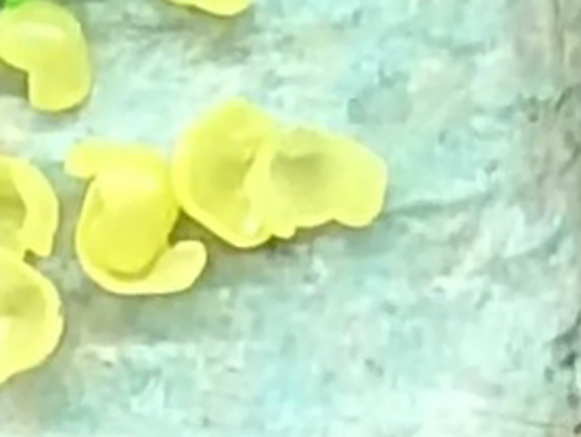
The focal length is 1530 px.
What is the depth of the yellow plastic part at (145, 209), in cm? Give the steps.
Edge pixels: (136, 145), (136, 296)
Actual span ≈ 2.6 cm
Span in pixels = 296 − 145 = 151 px
Depth = focal length × actual span ÷ span in pixels = 1530 × 2.6 ÷ 151 = 26.3 cm
